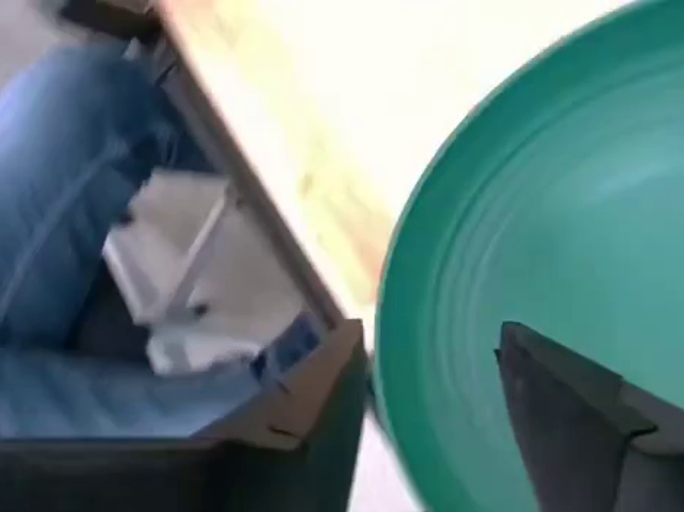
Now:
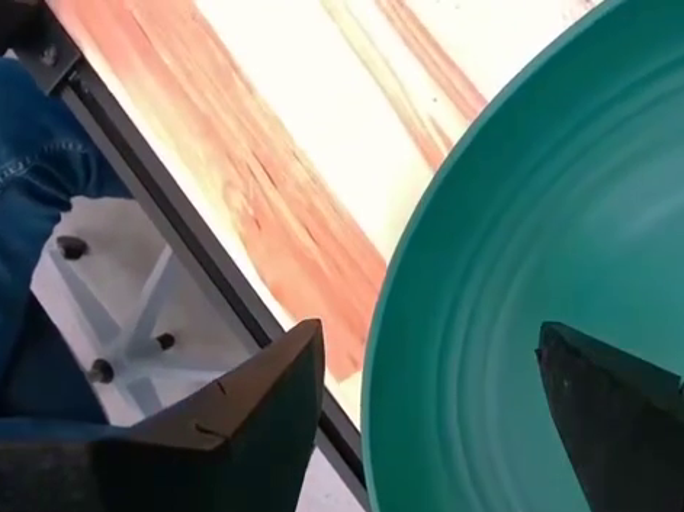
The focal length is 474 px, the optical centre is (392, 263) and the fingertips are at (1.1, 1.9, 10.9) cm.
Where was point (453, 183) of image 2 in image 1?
[452, 162]
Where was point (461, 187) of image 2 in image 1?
[454, 163]
